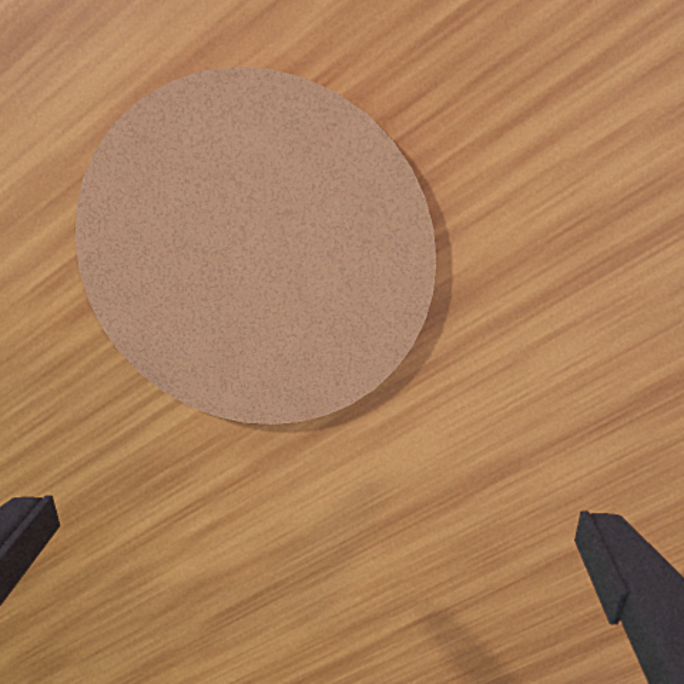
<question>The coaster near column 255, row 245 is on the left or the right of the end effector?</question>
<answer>left</answer>
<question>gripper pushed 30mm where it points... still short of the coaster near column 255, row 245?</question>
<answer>yes</answer>
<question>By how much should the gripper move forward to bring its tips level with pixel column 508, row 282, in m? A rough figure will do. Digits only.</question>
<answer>0.06</answer>
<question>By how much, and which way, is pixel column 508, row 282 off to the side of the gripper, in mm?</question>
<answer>right: 43</answer>
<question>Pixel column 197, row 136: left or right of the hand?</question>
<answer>left</answer>
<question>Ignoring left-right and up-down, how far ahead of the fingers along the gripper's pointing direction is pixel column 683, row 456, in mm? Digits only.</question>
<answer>60</answer>
